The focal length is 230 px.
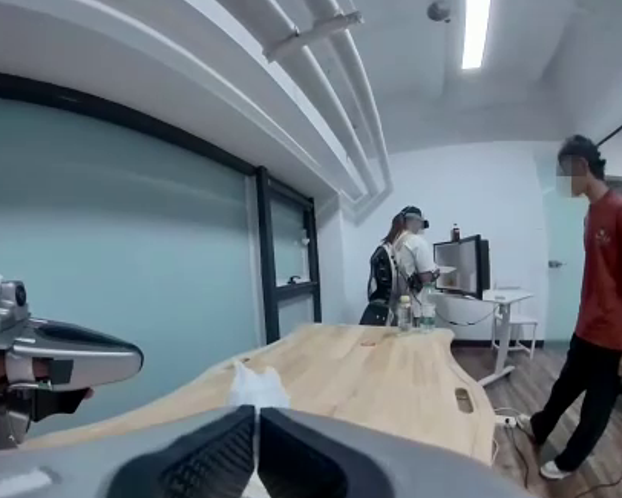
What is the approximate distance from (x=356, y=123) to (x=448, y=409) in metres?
3.427

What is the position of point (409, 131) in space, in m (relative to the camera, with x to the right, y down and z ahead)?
(1.375, -1.612, 3.119)

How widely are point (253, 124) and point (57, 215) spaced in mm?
942

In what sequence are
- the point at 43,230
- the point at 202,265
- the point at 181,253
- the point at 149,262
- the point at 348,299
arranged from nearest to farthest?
the point at 43,230 < the point at 149,262 < the point at 181,253 < the point at 202,265 < the point at 348,299

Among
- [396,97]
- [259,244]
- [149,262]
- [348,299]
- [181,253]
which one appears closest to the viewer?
[149,262]

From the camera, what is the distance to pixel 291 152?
4.739 feet

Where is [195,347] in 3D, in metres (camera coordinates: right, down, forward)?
(-0.562, 0.479, 0.974)

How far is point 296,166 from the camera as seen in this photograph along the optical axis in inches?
64.78

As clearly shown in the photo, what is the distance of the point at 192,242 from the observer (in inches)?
41.60

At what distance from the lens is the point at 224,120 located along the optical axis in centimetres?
101.2

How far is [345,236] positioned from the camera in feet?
7.967

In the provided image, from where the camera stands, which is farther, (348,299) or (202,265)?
(348,299)

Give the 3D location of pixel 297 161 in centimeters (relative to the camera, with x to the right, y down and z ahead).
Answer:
(-7.4, -59.1, 157.8)

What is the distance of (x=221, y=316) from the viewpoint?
1.175 meters

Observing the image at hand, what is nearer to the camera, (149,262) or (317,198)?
(149,262)

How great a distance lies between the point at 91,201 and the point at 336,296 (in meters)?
2.064

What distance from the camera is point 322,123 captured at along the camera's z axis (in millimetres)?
1712

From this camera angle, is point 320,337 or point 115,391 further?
point 320,337

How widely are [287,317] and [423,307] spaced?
3.748 ft

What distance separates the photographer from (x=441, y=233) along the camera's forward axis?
114.23 inches

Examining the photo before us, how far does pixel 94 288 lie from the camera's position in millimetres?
583

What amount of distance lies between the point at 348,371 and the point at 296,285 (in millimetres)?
1323

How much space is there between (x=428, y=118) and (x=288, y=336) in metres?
3.433
